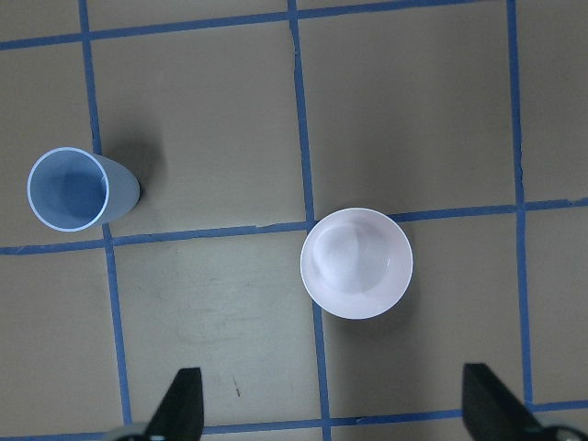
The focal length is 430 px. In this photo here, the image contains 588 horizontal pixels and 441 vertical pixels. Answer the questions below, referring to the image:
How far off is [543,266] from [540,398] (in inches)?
6.20

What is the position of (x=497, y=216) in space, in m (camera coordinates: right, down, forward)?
(0.232, -0.007, 0.491)

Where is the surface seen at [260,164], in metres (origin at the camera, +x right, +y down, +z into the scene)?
(-0.042, -0.067, 0.495)

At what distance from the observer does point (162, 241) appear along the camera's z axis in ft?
1.655

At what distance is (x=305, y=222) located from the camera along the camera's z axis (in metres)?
0.498

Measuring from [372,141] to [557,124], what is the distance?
0.687ft

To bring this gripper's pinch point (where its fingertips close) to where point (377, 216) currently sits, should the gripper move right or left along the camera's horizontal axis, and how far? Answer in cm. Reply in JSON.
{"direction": "right", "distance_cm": 7.6}

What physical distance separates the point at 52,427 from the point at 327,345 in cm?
35.4

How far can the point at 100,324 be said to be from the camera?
1.682ft

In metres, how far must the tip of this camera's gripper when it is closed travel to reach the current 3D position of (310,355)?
0.362

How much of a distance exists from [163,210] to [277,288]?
0.161 meters

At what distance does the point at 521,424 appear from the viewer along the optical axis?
0.110 m

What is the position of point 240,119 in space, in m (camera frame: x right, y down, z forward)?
(-0.065, -0.118, 0.492)

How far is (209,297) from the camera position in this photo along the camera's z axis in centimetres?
50.7

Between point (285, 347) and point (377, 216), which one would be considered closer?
point (377, 216)

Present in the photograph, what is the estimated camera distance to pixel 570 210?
19.21 inches

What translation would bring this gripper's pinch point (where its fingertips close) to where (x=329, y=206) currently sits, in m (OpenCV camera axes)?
(0.026, -0.076, 0.336)

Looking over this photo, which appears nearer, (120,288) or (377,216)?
(377,216)

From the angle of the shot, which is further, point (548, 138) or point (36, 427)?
point (36, 427)

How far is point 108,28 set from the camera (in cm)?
49.0

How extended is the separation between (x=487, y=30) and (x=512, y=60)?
0.142 feet

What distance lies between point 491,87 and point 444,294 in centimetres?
24.2

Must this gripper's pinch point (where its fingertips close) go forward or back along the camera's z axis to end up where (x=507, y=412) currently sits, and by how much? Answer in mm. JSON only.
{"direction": "back", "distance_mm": 46}

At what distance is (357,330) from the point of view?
0.505 metres

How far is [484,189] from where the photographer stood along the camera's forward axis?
48.9cm
